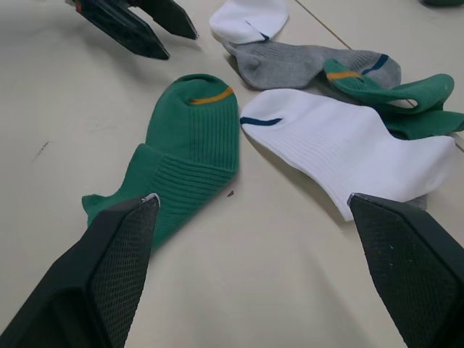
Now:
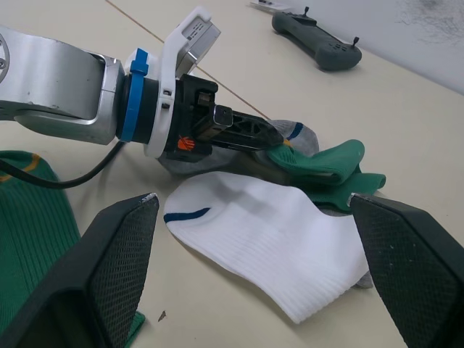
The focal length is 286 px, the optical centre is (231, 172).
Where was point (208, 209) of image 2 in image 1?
[280, 119]
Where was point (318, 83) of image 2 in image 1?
[416, 19]
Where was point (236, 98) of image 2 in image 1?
[324, 28]
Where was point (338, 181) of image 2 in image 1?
[415, 109]
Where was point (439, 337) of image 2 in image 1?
on the gripper
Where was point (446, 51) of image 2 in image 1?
out of view
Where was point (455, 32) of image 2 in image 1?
out of view
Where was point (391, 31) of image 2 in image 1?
out of view
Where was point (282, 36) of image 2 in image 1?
out of view
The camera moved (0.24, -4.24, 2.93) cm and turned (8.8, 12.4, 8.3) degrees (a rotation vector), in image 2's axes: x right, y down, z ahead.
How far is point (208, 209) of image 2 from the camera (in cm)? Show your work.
Same point in image 1: (280, 119)
Lens distortion: small
With the camera's turn undone = (280, 119) rotated by (-8.8, -12.4, -8.3) degrees = (213, 162)
Parallax in y = 162 − 209 = -47 px
Pixels from centre = 162 − 172 = -10 px
Depth = (focal length × move down − pixels from centre × move ahead) ÷ parallax = (286 × (-4.24) − (-10) × 2.93) ÷ (-47) = (-1212.64 − (-29.3)) ÷ (-47) = -1183.34 ÷ (-47) = 25.2 cm
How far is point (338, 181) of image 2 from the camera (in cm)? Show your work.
Same point in image 1: (415, 109)
Lens distortion: small
With the camera's turn undone = (415, 109) rotated by (-8.8, -12.4, -8.3) degrees = (328, 139)
Parallax in y = 139 − 181 = -42 px
Pixels from centre = 139 − 172 = -33 px
Depth = (focal length × move down − pixels from centre × move ahead) ÷ parallax = (286 × (-4.24) − (-33) × 2.93) ÷ (-42) = (-1212.64 − (-96.69)) ÷ (-42) = -1115.95 ÷ (-42) = 26.6 cm
